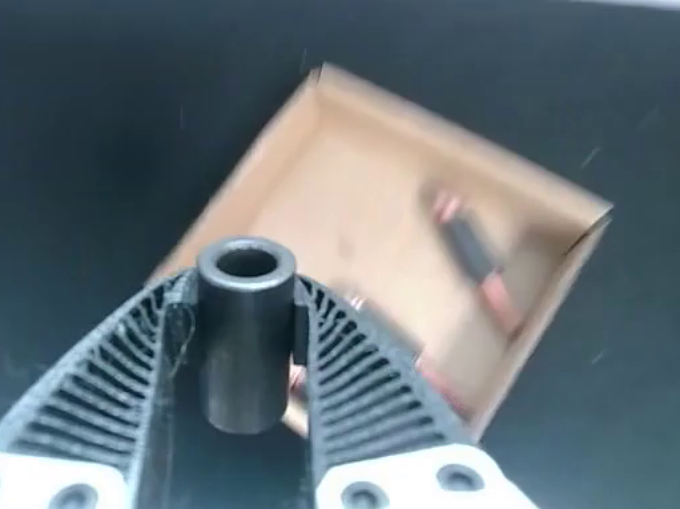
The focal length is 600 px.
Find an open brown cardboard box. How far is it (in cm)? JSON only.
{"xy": [362, 182], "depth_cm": 36.1}
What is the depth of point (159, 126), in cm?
40.1
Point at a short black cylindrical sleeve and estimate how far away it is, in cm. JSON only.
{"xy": [245, 342], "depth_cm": 12.1}
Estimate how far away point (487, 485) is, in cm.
7.7
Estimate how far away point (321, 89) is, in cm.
35.4
